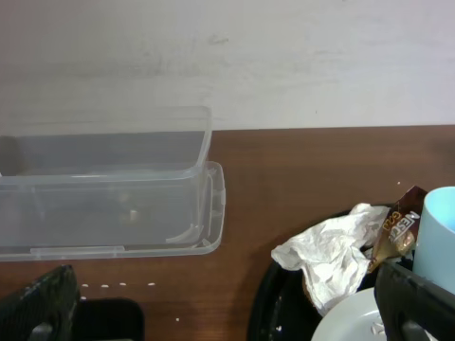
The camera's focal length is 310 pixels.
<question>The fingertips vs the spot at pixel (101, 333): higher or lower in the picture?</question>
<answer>The fingertips are higher in the picture.</answer>
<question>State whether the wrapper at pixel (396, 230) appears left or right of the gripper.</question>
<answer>For alignment with the wrapper at pixel (396, 230), the direction of travel is right.</answer>
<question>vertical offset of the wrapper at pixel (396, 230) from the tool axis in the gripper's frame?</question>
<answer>The up/down move of the end effector in its own frame that lines it up with the wrapper at pixel (396, 230) is 109 millimeters down.</answer>
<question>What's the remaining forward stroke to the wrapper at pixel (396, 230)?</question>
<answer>Along the tool axis, the wrapper at pixel (396, 230) sits beyond the tool tip by 169 millimeters.</answer>
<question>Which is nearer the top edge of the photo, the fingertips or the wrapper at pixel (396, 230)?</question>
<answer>The wrapper at pixel (396, 230) is closer to the top edge than the fingertips.</answer>
